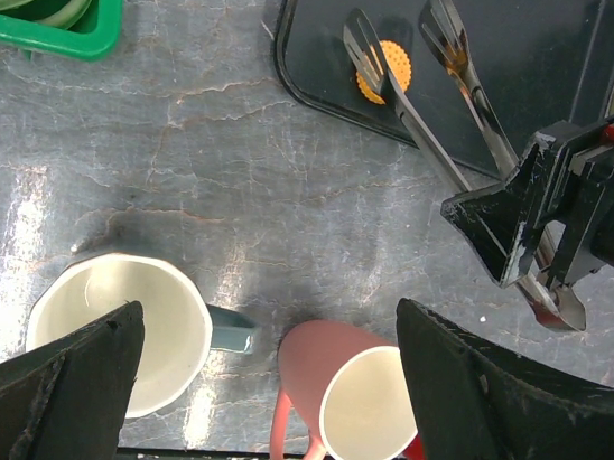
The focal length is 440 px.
lateral correction for the orange biscuit at (396, 55): right: 10 cm
the green basket at (92, 38) horizontal side vs hand: left
lateral move to align with the black tray at (545, 44): right: 26 cm
fingertip plane to the black tray at (545, 44): 35 cm
